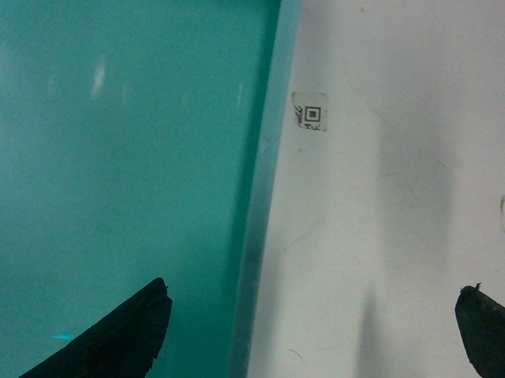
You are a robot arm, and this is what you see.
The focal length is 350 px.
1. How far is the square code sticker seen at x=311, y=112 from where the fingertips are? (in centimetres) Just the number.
11.1
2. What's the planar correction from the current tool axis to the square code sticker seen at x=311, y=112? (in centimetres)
0.6 right; 2.4 up
